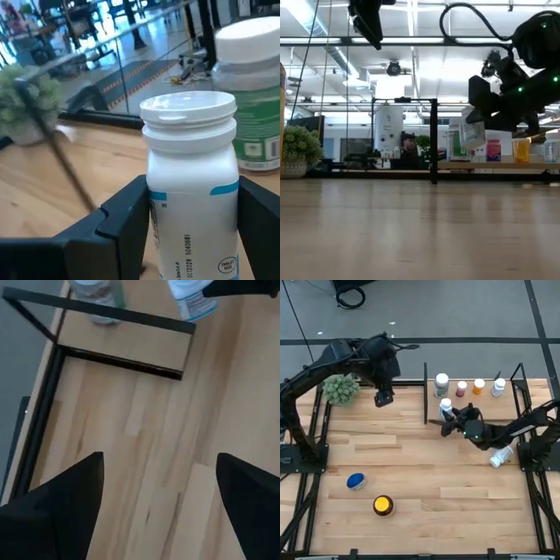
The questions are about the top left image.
### Find how much deeper the green-labelled bottle at [260, 101] is than pixel [75, 267] in this image. Answer in a sentence.
The green-labelled bottle at [260, 101] sits deeper in the scene than pixel [75, 267], by 5.0 inches.

### The white-capped white medicine bottle at [191, 193] is how far from the camera? Answer in a sentence.
The camera is separated from the white-capped white medicine bottle at [191, 193] by 3.5 inches.

### Determine the additional camera distance of pixel [194, 50] over pixel [251, 170]. Answer in a sentence.
The offset in depth of pixel [194, 50] relative to pixel [251, 170] is 112.3 inches.

### Checking: how far is pixel [196, 118] from my camera right now? Answer in a sentence.
From where the picture was taken, pixel [196, 118] is about 3.4 inches away.

### Depth of pixel [26, 114] from the viewer? Answer in a sentence.
The camera sees pixel [26, 114] at a depth of 18.0 inches.

### which one closer to camera, pixel [163, 70] or pixel [8, 15]? Answer in a sentence.
From the camera's viewpoint, the closer of pixel [163, 70] and pixel [8, 15] is pixel [163, 70].

